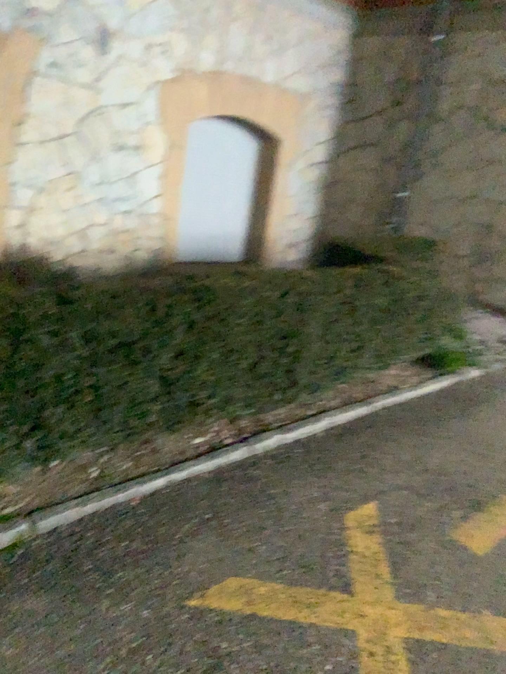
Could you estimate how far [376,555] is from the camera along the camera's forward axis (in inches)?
84.2

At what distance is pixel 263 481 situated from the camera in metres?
2.49

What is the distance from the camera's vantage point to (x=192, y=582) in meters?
1.88

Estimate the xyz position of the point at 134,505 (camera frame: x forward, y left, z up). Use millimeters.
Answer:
(2193, 463, -693)

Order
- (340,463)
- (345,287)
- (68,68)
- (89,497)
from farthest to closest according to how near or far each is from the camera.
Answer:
(68,68) > (345,287) > (340,463) > (89,497)

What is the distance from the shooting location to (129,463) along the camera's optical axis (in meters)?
2.41

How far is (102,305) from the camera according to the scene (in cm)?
208

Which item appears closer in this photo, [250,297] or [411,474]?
[250,297]

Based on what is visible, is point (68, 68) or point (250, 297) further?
point (68, 68)

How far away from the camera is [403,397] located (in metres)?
3.56

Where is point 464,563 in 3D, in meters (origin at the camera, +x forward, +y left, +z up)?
(2.16, -0.82, -0.91)

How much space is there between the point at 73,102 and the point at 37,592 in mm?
4107

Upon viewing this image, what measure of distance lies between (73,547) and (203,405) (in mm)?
765

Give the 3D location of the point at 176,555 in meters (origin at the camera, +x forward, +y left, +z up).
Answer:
(1.99, 0.27, -0.81)

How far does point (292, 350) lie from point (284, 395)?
0.23 meters

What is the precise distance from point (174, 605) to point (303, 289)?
1.51m

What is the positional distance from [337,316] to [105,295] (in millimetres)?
1258

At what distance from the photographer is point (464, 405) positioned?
3.62 metres

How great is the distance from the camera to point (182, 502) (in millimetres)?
2258

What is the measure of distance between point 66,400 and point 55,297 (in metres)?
0.38

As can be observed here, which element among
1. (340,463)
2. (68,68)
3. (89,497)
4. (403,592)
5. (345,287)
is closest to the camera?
(403,592)

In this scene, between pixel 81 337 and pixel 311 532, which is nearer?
pixel 81 337

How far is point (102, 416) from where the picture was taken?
211cm
